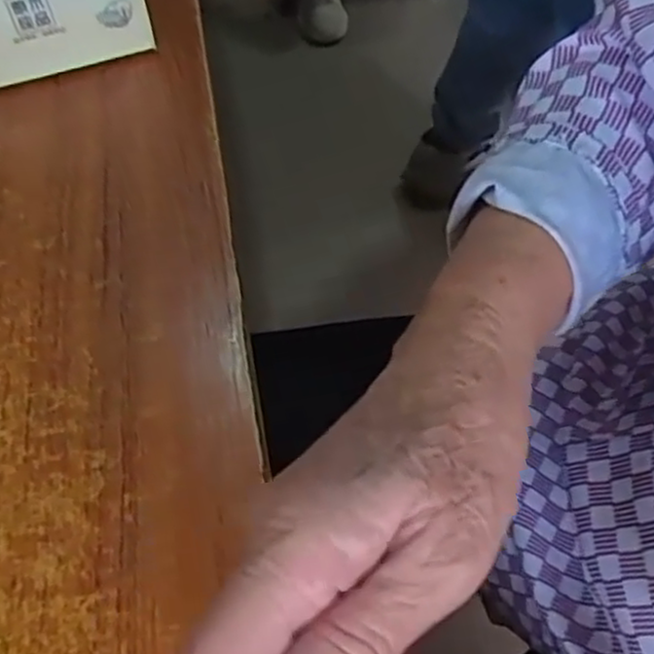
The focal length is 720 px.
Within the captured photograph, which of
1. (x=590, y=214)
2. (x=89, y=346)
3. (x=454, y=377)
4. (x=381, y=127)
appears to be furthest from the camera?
(x=381, y=127)

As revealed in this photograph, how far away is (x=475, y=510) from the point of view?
187mm

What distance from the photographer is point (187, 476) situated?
0.944ft

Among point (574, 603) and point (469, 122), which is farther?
point (469, 122)

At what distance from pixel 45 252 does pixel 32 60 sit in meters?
0.15

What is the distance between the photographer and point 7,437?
0.987 ft

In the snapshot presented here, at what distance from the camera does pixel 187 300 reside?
0.34 m

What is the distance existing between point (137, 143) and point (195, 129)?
0.03m

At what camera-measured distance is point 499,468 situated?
194 millimetres

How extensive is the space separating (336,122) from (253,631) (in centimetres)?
143.2

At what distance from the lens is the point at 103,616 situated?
0.26 meters

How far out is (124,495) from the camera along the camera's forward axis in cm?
28.5

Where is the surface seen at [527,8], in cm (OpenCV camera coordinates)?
(25.6, -40.6, 92.0)

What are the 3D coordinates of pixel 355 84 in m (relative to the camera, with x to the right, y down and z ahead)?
(0.060, -0.508, 1.507)

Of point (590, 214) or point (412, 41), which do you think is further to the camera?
point (412, 41)

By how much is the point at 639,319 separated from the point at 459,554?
27.1 centimetres

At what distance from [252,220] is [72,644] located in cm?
129.9

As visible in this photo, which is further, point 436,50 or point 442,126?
point 436,50

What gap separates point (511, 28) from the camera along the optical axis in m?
0.95

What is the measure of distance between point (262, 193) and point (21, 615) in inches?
51.47

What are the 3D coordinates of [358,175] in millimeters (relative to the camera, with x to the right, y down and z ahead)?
(69, -331, 1575)

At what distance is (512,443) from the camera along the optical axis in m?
0.20

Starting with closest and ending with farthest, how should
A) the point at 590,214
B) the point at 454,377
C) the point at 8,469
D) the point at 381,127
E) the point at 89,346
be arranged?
the point at 454,377 < the point at 590,214 < the point at 8,469 < the point at 89,346 < the point at 381,127
